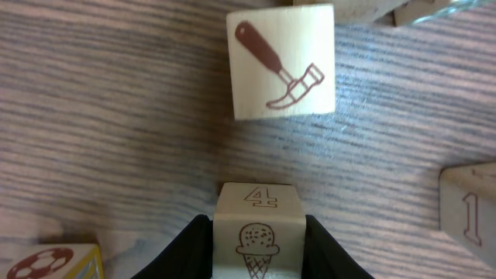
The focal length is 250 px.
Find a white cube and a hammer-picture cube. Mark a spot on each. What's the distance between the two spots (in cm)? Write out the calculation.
White cube: pixel (259, 217), depth ≈ 8.0 cm
Hammer-picture cube: pixel (280, 37), depth ≈ 6.9 cm
Offset in the image plane ≈ 5.3 cm
Depth offset = 8.0 − 6.9 = 1.1 cm
Distance = √(offset in the image plane² + depth offset²) = √(5.3² + 1.1²) = 5.4 cm
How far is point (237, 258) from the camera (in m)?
0.082
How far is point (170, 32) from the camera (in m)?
0.099
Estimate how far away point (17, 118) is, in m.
0.108
